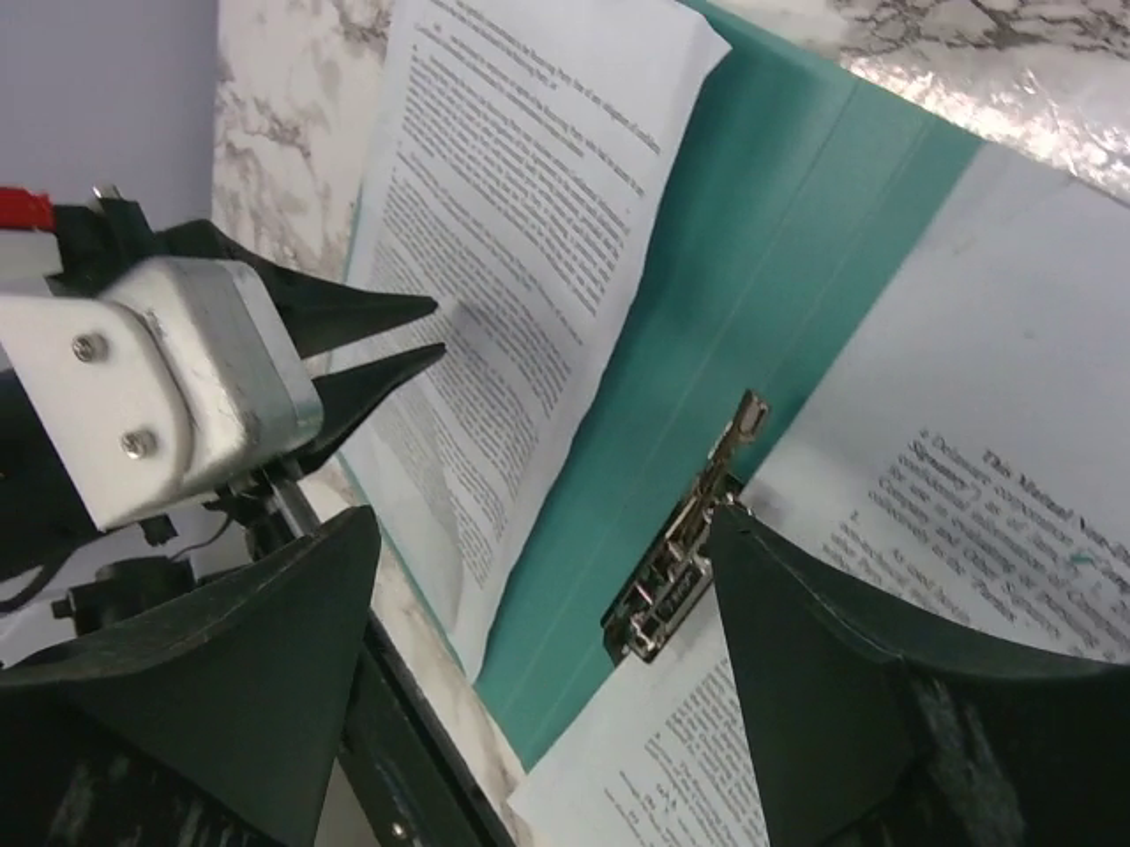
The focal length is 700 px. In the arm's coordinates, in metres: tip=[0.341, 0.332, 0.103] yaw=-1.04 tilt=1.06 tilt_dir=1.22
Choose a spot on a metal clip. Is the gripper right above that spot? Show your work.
Metal clip: pixel (673, 574)
Spot straight below the gripper: (729, 474)
Gap right in the picture ≈ -0.021 m
Gap up in the picture ≈ -0.036 m
Picture right, in the arm's axes = (cos(yaw), sin(yaw)) = (cos(-1.04), sin(-1.04)) = (0.506, -0.862)
Picture up, in the arm's axes = (-sin(yaw), cos(yaw)) = (0.862, 0.506)
Move = gap right * picture right + gap up * picture up = -0.021 * (0.506, -0.862) + (-0.036) * (0.862, 0.506) = (-0.042, 0.000) m
New position = tip + move = (0.341, 0.332) + (-0.042, 0.000) = (0.299, 0.332) m
Distance to move = sqrt((-0.042)^2 + 0.000^2) = 0.042 m
Lined up (within 0.02 m)? 0.042 >= 0.02, so no
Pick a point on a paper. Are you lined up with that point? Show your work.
Paper: pixel (532, 122)
Spot straight below the gripper: (729, 474)
Gap right in the picture ≈ -0.096 m
Gap up in the picture ≈ 0.117 m
Picture right, in the arm's axes = (cos(yaw), sin(yaw)) = (cos(-1.04), sin(-1.04)) = (0.506, -0.862)
Picture up, in the arm's axes = (-sin(yaw), cos(yaw)) = (0.862, 0.506)
Move = gap right * picture right + gap up * picture up = -0.096 * (0.506, -0.862) + 0.117 * (0.862, 0.506) = (0.052, 0.142) m
New position = tip + move = (0.341, 0.332) + (0.052, 0.142) = (0.393, 0.474) m
Distance to move = sqrt(0.052^2 + 0.142^2) = 0.151 m
Lined up (within 0.02 m)? 0.151 >= 0.02, so no
